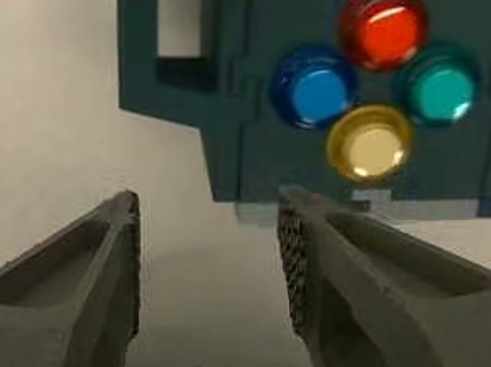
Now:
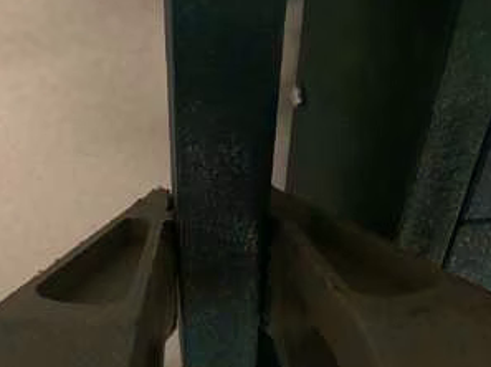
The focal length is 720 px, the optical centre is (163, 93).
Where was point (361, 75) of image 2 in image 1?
out of view
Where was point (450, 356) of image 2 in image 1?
on the gripper
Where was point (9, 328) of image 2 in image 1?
on the gripper
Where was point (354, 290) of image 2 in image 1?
on the gripper
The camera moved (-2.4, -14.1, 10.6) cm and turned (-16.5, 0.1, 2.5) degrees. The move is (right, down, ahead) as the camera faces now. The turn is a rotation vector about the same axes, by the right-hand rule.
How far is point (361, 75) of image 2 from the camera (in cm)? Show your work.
In image 1: out of view, so can't triangulate
Depth by eye: about 13.5 cm
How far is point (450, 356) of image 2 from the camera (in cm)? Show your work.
In image 1: it moves with the camera, so can't triangulate
Depth by eye: about 7.3 cm
